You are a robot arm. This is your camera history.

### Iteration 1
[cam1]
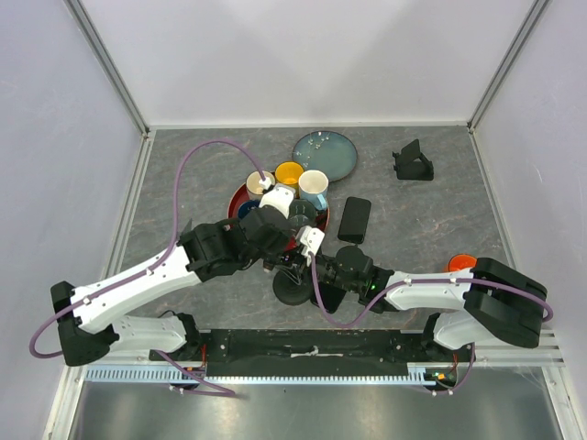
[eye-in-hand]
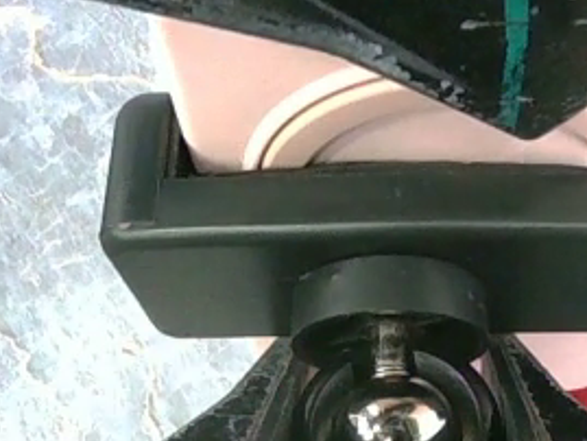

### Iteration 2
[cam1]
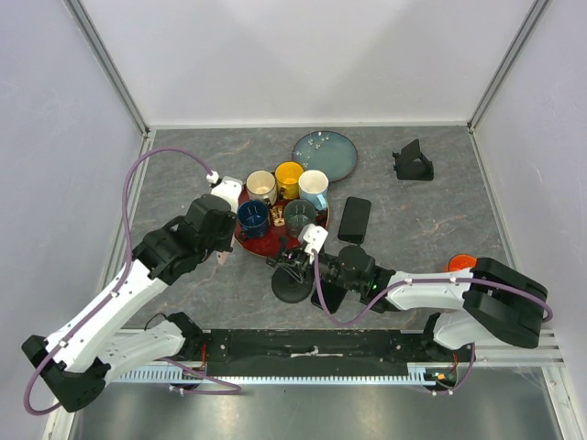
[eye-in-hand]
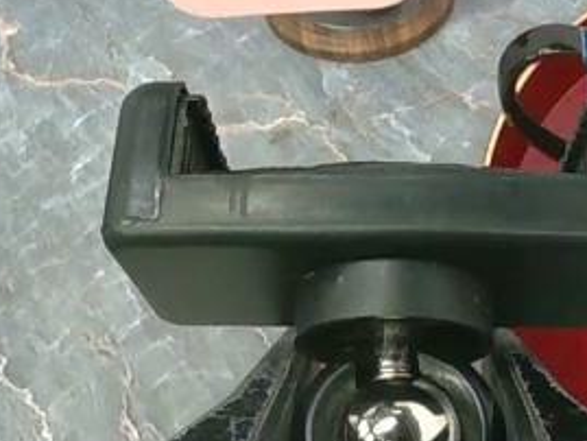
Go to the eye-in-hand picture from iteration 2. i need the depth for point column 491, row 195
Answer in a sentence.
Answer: Point column 491, row 195 appears at a camera distance of 11.0 centimeters.
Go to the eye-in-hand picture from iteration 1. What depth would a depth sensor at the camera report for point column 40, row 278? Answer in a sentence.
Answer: Point column 40, row 278 lies at roughly 35.3 centimeters from the camera.
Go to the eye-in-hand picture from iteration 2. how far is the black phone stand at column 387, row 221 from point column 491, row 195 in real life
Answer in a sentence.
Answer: Measured point to point, point column 491, row 195 and the black phone stand at column 387, row 221 are 1.4 centimeters apart.
